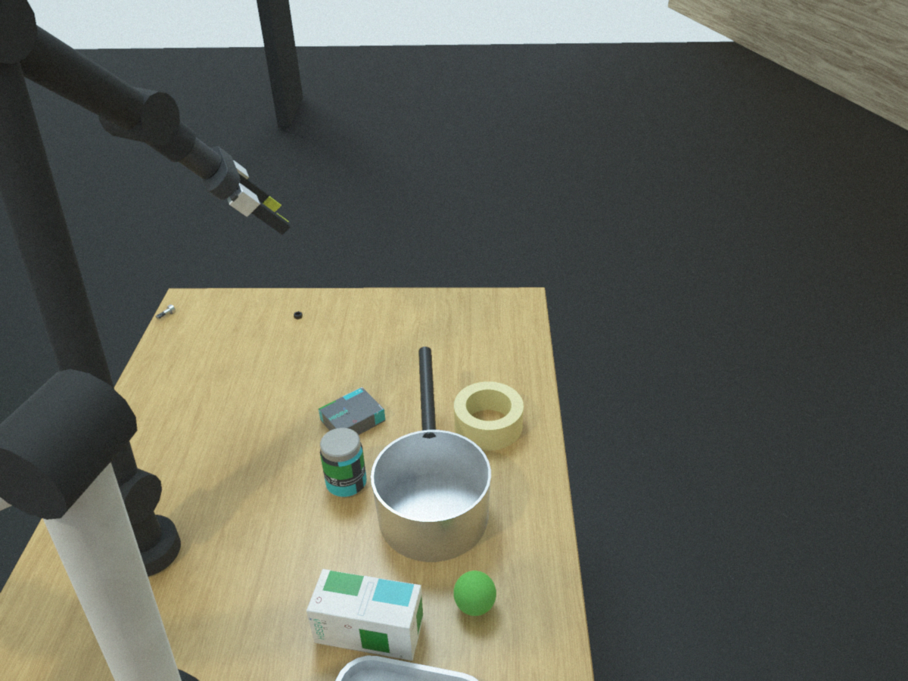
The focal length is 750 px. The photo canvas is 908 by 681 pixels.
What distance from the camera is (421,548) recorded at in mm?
1049

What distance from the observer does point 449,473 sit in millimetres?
1187

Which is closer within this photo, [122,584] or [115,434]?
[115,434]

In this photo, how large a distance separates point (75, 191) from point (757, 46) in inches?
165.43

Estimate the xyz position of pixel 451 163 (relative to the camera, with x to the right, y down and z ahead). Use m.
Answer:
(-0.013, -0.884, 3.760)

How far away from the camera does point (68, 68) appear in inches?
30.71

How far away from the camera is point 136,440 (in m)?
1.27

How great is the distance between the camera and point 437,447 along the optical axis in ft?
3.80

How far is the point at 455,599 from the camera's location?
38.77 inches

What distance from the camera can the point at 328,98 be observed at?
14.638 feet

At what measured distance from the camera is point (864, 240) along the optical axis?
10.238ft

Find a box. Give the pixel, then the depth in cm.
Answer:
(366, 614), 92.4 cm

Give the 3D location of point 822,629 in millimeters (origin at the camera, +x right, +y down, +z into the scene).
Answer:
(870, 683, 1779)

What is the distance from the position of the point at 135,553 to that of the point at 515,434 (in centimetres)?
73.4

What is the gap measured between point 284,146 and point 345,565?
3.26 m

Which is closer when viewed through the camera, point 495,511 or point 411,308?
point 495,511

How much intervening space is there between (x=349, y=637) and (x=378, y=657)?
46mm
